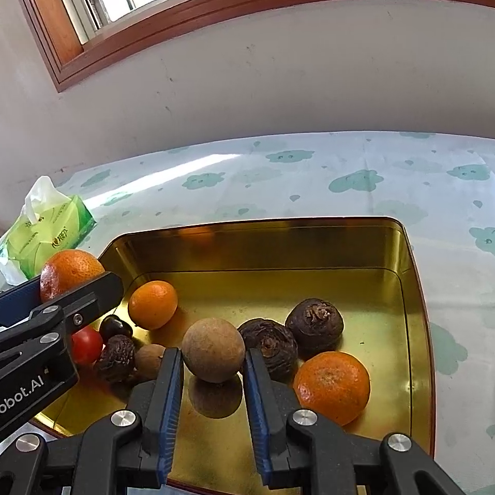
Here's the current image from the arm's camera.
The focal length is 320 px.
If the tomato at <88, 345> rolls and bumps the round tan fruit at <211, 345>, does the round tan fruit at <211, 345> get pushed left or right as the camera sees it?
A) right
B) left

A

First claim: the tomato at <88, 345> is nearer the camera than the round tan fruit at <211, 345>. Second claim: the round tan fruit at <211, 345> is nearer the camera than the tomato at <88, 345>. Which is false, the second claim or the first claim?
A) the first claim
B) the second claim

A

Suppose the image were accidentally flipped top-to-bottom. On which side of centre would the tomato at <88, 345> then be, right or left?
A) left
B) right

A

